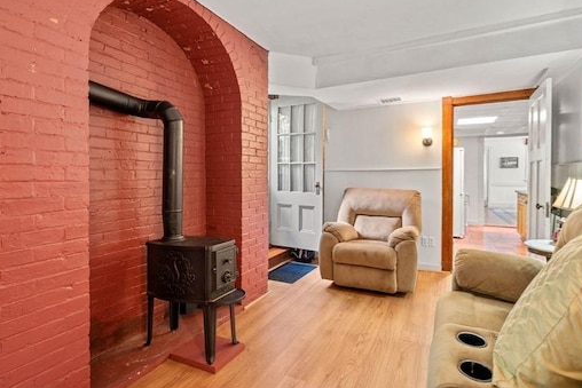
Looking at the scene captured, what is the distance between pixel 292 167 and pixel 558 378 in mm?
3860

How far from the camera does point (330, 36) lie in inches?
105

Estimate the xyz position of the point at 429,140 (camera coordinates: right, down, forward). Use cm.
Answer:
(172, -67, 364)

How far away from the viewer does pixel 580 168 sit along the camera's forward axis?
2.23 m

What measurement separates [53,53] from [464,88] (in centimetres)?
343

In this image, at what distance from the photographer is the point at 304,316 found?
8.68 feet

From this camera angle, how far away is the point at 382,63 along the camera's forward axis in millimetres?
2916

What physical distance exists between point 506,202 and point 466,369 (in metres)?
9.81

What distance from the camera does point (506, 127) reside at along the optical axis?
597 centimetres

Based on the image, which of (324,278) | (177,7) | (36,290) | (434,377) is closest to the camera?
(434,377)

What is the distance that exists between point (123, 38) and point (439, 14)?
7.47 ft

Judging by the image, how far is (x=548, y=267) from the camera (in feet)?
3.48

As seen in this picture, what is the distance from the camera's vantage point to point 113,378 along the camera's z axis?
6.21 ft

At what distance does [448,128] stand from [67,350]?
383cm

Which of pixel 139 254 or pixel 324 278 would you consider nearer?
pixel 139 254

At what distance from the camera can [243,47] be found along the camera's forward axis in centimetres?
263

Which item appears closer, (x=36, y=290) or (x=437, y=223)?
(x=36, y=290)

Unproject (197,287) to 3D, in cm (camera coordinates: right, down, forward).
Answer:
(-56, 57, 200)

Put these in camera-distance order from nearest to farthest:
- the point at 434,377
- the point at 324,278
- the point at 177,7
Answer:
the point at 434,377
the point at 177,7
the point at 324,278

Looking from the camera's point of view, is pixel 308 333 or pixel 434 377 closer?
pixel 434 377

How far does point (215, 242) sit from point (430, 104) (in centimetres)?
307

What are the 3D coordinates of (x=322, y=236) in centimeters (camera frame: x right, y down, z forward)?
(35, 44, 327)

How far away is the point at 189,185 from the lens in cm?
274
